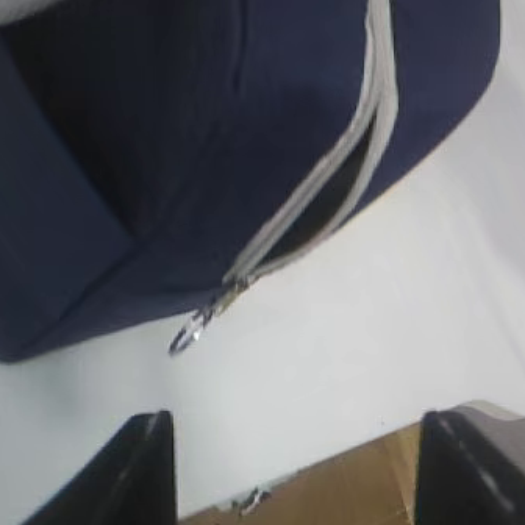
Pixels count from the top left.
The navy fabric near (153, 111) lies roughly 0.136m from the fingertips.
